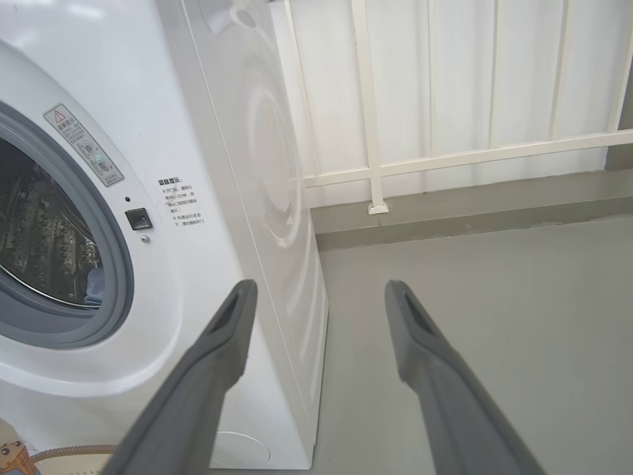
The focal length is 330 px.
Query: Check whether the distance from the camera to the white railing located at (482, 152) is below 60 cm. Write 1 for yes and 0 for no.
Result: 0
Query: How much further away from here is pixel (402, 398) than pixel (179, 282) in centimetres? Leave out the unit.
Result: 25.4
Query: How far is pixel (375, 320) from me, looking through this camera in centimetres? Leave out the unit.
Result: 77.3
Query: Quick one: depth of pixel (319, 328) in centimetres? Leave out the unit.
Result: 67.7
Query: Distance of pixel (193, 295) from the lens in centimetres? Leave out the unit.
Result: 33.5
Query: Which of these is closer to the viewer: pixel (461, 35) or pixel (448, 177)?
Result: pixel (461, 35)
